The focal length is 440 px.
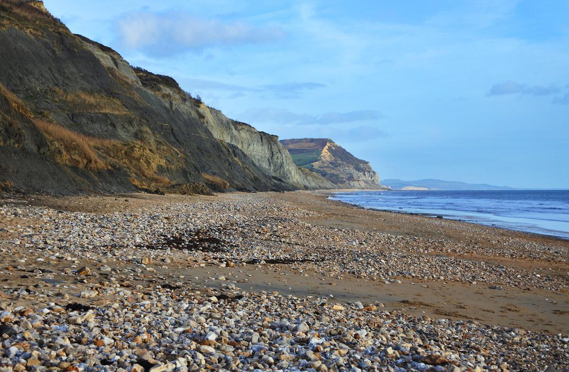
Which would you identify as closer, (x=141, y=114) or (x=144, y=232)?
(x=144, y=232)

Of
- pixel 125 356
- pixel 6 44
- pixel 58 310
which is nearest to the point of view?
pixel 125 356

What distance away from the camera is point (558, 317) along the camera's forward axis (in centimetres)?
877

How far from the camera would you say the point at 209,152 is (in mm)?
60312

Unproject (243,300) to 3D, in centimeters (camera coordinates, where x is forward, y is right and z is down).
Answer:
(727, -67, 190)

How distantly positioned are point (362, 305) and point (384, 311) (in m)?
0.42

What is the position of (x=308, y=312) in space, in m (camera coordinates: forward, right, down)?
(7.03, 0.39, 2.04)

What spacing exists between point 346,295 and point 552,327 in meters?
3.75

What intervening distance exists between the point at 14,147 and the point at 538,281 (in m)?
21.2

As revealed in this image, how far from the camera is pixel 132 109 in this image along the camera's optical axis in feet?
142

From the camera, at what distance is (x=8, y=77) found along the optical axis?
108ft

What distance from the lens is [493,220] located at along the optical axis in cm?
3606

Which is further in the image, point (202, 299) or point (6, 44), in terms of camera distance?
point (6, 44)

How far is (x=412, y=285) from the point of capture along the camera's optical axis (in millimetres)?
10367

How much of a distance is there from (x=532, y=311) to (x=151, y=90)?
2161 inches

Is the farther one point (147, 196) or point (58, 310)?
point (147, 196)

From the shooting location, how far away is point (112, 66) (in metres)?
51.2

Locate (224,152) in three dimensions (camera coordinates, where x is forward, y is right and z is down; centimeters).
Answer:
(6681, -915, -517)

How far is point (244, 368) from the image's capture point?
4.49 meters

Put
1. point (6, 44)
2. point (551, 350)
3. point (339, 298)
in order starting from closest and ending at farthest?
1. point (551, 350)
2. point (339, 298)
3. point (6, 44)

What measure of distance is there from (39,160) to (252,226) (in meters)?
11.2

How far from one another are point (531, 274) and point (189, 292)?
10956 millimetres

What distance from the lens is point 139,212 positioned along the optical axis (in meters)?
17.3
